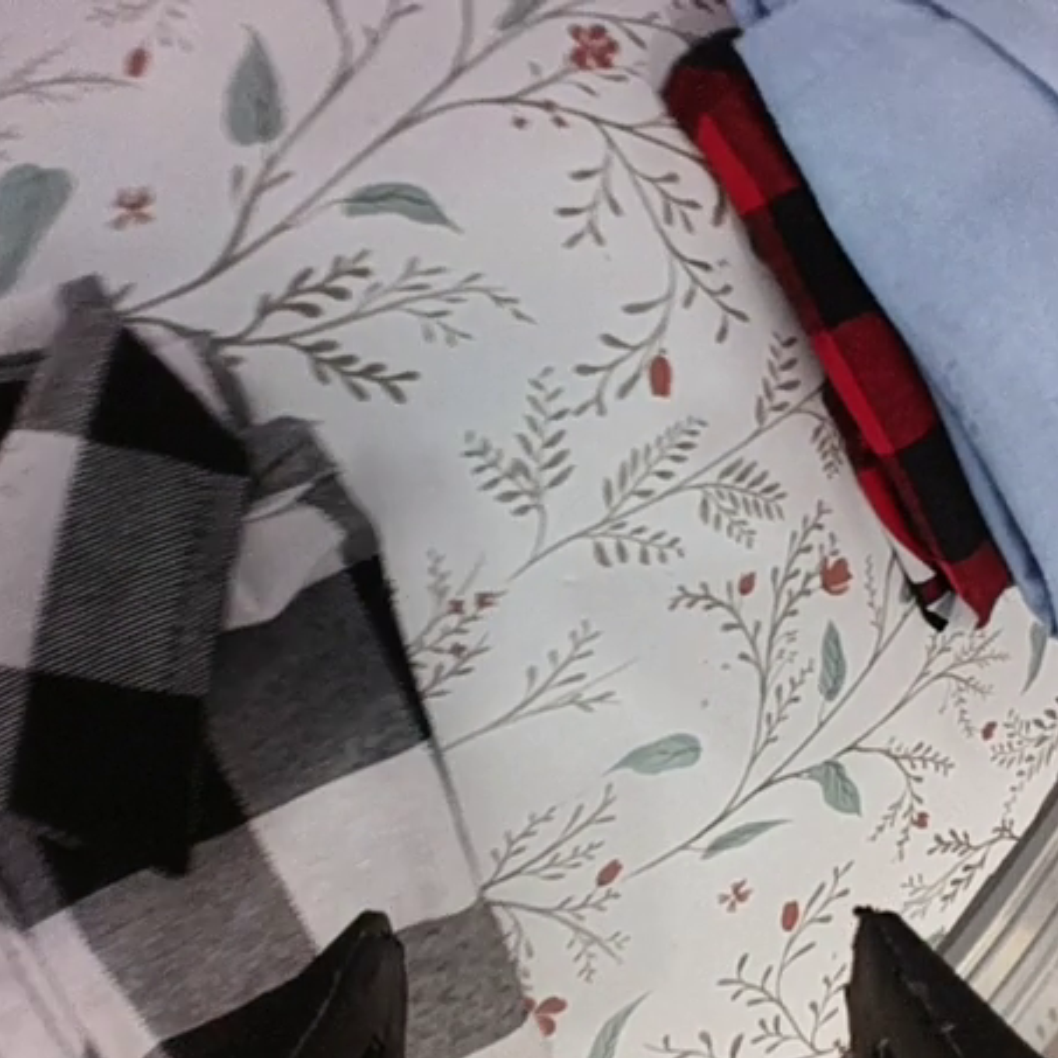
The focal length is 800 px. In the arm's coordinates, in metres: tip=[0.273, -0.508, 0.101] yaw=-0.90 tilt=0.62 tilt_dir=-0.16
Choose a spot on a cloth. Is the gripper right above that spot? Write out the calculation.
Cloth: pixel (1031, 173)
Going straight down, the gripper lands at: (439, 758)
Offset right in the picture ≈ 0.144 m
Offset up in the picture ≈ 0.150 m
Picture right, in the arm's axes = (cos(yaw), sin(yaw)) = (cos(-0.90), sin(-0.90)) = (0.622, -0.783)
Picture up, in the arm's axes = (-sin(yaw), cos(yaw)) = (0.783, 0.622)
Move = offset right × picture right + offset up × picture up = 0.144 × (0.622, -0.783) + 0.150 × (0.783, 0.622) = (0.207, -0.019) m
New position = tip + move = (0.273, -0.508) + (0.207, -0.019) = (0.480, -0.527) m
Distance to move = √(0.207² + (-0.019)²) = 0.208 m
Lined up (within 0.02 m)? 0.208 ≥ 0.02, so no
